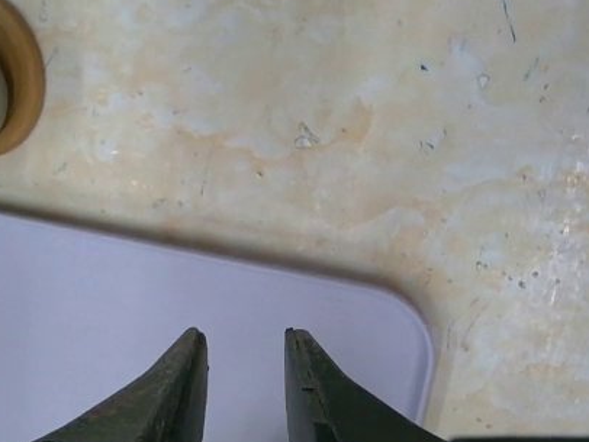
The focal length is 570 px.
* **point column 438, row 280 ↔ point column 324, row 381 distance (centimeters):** 18.5
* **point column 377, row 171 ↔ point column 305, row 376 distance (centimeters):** 17.9
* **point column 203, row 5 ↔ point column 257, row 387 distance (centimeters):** 19.9
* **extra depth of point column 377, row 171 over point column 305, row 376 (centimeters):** 16.7
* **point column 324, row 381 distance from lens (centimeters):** 10.2
